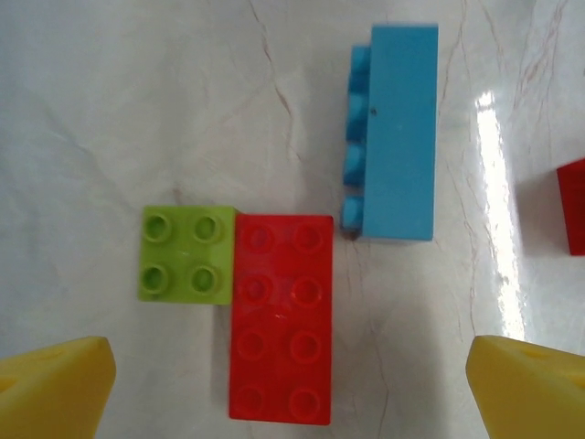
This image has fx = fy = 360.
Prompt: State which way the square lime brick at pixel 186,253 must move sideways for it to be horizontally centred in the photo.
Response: Right

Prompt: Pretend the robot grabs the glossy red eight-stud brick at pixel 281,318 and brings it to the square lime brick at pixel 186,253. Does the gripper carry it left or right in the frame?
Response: Left

